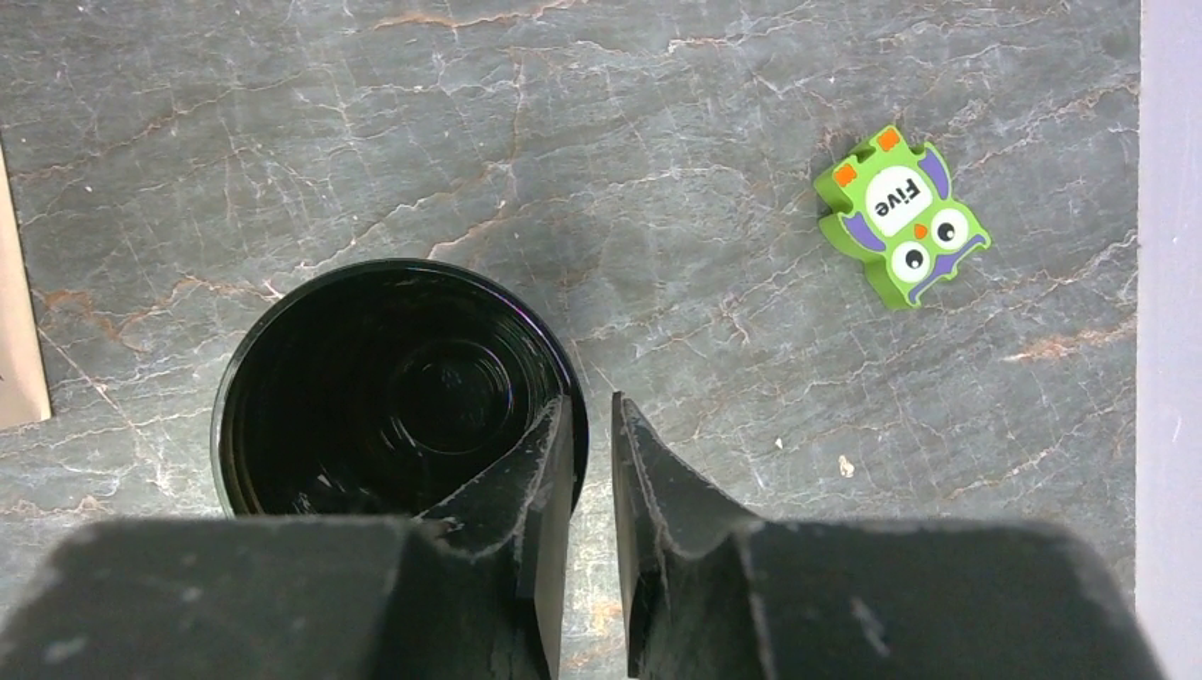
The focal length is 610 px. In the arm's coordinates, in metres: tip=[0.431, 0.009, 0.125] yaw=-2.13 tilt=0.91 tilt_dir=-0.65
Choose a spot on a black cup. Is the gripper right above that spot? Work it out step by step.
Black cup: at (399, 369)
Spot straight below the gripper: (563, 384)
Gap right in the picture: about -0.060 m
Gap up in the picture: about 0.009 m
Picture right, in the arm's axes = (cos(yaw), sin(yaw)) = (cos(-2.13), sin(-2.13)) = (-0.531, -0.848)
Picture up, in the arm's axes = (-sin(yaw), cos(yaw)) = (0.848, -0.531)
Move = gap right * picture right + gap up * picture up = -0.060 * (-0.531, -0.848) + 0.009 * (0.848, -0.531) = (0.039, 0.046) m
Target = tip + move = (0.431, 0.009) + (0.039, 0.046) = (0.470, 0.055) m
Length of the move = sqrt(0.039^2 + 0.046^2) = 0.060 m
Lined up (within 0.02 m)? 0.060 >= 0.02, so no
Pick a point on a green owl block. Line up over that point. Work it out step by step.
Green owl block: at (899, 225)
Spot straight below the gripper: (563, 384)
Gap right in the picture: about 0.142 m
Gap up in the picture: about 0.068 m
Picture right, in the arm's axes = (cos(yaw), sin(yaw)) = (cos(-2.13), sin(-2.13)) = (-0.531, -0.848)
Picture up, in the arm's axes = (-sin(yaw), cos(yaw)) = (0.848, -0.531)
Move = gap right * picture right + gap up * picture up = 0.142 * (-0.531, -0.848) + 0.068 * (0.848, -0.531) = (-0.018, -0.157) m
Target = tip + move = (0.431, 0.009) + (-0.018, -0.157) = (0.413, -0.148) m
Length of the move = sqrt((-0.018)^2 + (-0.157)^2) = 0.158 m
Already lined up (within 0.02 m)? 0.158 >= 0.02, so no
